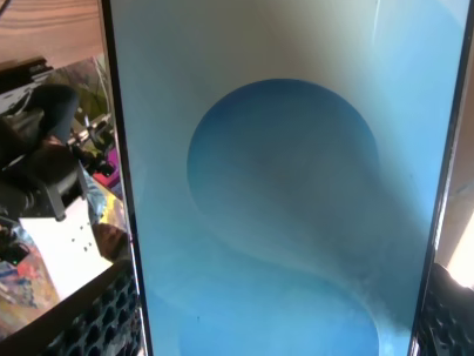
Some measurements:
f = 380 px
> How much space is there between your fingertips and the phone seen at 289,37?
5.9 cm.
